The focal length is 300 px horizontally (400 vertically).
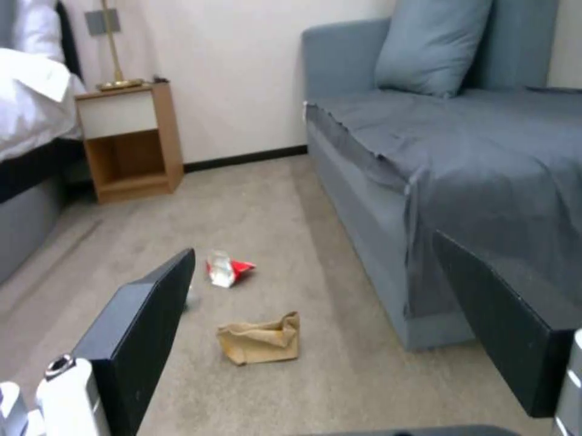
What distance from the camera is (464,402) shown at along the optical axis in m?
0.521

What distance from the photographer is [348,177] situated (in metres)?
0.836

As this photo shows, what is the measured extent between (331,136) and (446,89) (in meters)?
0.507

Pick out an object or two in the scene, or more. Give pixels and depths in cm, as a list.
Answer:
- brown paper bag (260,338): 64.3 cm
- red-and-white packet (227,269): 89.4 cm

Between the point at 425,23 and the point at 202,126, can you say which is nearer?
the point at 425,23

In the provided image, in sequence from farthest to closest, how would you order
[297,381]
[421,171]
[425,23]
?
[425,23] → [297,381] → [421,171]

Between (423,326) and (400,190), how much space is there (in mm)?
210

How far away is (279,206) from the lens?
4.421 feet

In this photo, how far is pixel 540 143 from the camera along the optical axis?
0.553 m

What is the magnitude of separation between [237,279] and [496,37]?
1147 mm

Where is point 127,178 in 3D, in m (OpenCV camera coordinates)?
(-0.954, -0.154, 1.730)

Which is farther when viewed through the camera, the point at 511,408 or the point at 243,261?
the point at 243,261

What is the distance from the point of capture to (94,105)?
1.482 meters

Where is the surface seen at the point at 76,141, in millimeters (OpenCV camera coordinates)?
(-1119, -285, 1543)

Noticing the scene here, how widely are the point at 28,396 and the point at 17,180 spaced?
83.3cm

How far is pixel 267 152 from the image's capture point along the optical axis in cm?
199.2

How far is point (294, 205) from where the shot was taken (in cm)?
134.1

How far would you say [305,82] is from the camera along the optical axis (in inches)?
69.16
